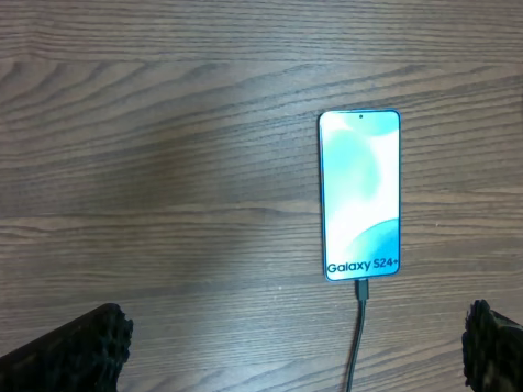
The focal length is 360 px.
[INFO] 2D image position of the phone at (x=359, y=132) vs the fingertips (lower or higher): higher
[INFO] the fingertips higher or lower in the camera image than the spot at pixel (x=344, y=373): higher
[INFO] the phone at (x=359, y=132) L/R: right
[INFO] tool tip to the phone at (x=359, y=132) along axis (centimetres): 24.2
